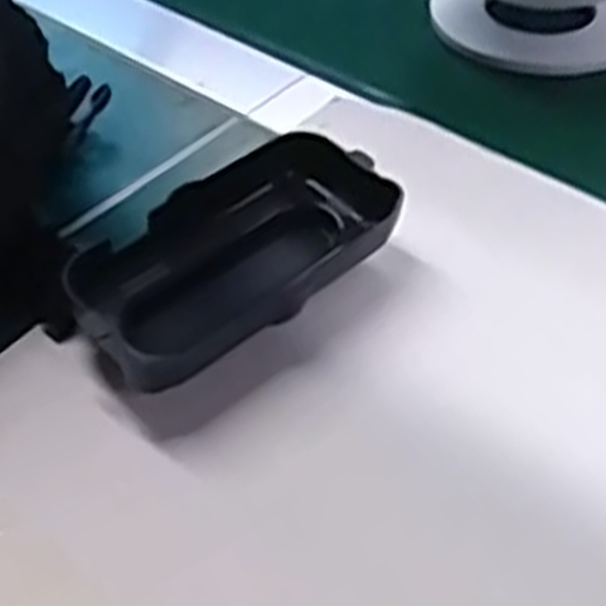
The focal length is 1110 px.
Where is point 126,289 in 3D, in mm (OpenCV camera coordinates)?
(-55, -4, 346)

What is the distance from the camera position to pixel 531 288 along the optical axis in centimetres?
35.9

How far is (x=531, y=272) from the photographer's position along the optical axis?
36.4cm

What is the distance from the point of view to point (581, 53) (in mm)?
489

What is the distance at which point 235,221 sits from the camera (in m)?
0.37

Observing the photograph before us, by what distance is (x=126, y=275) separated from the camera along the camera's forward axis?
34.6 centimetres

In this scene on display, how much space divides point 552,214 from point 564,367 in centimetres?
6.6

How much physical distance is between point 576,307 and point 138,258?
139 mm

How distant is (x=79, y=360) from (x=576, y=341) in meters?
0.15

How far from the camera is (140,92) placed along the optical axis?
438mm

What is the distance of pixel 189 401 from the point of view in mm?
330

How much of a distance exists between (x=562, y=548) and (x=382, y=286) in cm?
10.2

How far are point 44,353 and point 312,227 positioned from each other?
0.326ft

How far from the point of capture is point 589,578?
0.971 feet

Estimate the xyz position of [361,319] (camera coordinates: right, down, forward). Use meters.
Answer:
(0.018, 0.005, 0.355)

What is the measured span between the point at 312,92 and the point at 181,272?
12.9 cm

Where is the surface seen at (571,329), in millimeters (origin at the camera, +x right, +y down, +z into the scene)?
(83, 8, 351)

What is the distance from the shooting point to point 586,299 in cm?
35.9
